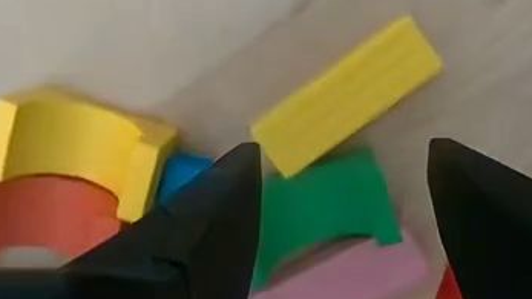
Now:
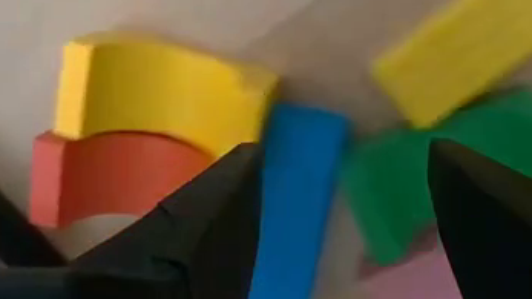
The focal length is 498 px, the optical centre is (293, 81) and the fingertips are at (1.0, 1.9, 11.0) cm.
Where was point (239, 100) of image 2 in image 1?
[142, 150]
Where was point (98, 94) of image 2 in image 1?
[20, 143]
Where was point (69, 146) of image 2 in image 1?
out of view
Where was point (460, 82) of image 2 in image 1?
[315, 142]
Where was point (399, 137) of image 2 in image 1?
[274, 183]
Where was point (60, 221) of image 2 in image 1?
out of view
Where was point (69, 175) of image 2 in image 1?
out of view
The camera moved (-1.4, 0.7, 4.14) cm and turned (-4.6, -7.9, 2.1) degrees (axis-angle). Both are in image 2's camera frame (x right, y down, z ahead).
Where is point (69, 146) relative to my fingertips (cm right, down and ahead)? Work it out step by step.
Match in image 1: out of view, so can't triangulate
Depth ≈ 14.8 cm
Right of the camera = (x - centre x) · depth / focal length = (69 - 293) · 14.8 / 498 = -6.7 cm
Down from the camera = (y - centre y) · depth / focal length = (146 - 81) · 14.8 / 498 = 1.9 cm
Offset = (right, down, depth) - fingertips = (-6.7, 1.9, 14.8) - (1.0, 1.9, 11.0) = (-7.7, 0.0, 3.8) cm
Between the fingers? no
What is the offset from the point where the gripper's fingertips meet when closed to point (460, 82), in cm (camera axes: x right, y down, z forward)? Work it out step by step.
Match in image 1: (315, 142)
Lens distortion: small
With the camera's turn undone = (315, 142) rotated by (4.6, 7.9, -2.1) degrees = (386, 100)
Shift in x = 386 - 460 = -74 px
Pixels from centre = 386 - 293 = 93 px
Depth = (focal length · move right - pixels from centre · move ahead) / shift = (498 · (-1.4) - 93 · 4.14) / (-74) = (-697.2 - 385.02) / (-74) = -1082.22 / (-74) = 14.6 cm
Right of the camera = (x - centre x) · depth / focal length = (460 - 293) · 14.6 / 498 = 4.9 cm
Down from the camera = (y - centre y) · depth / focal length = (82 - 81) · 14.6 / 498 = 0.0 cm
Offset = (right, down, depth) - fingertips = (4.9, 0.0, 14.6) - (1.0, 1.9, 11.0) = (3.9, -1.9, 3.6) cm
Between the fingers? no
